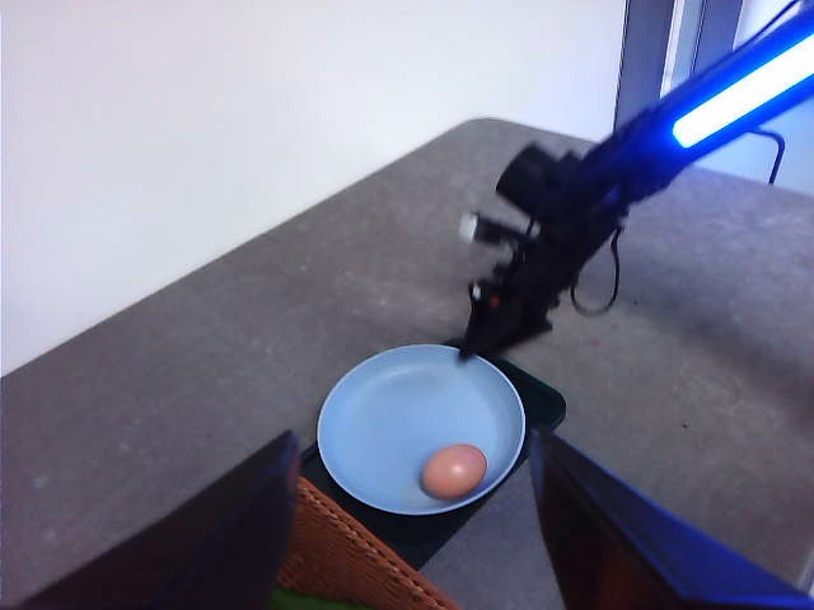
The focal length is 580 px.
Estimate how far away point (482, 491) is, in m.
0.503
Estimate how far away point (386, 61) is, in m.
0.974
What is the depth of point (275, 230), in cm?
92.6
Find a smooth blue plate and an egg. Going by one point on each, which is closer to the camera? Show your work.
Smooth blue plate: at (413, 400), depth: about 62.0 cm
Egg: at (453, 470), depth: about 50.9 cm
Depths: 50.9 < 62.0
Closer: egg
